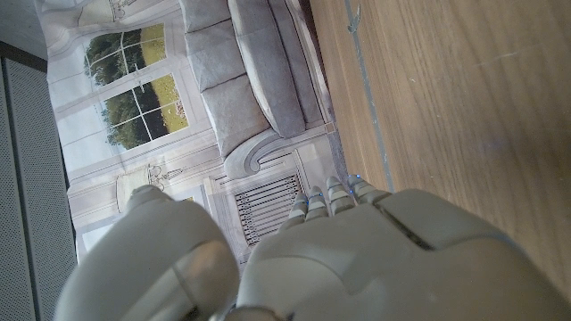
The range offset of the point at (356, 125) beyond the point at (371, 34) is 5.2 inches.
The estimated distance from the point at (59, 178) to the point at (311, 139) is 30.4 inches.
In the real scene, the point at (78, 53) and the point at (363, 40) are separated by 33.0 inches, point to point.
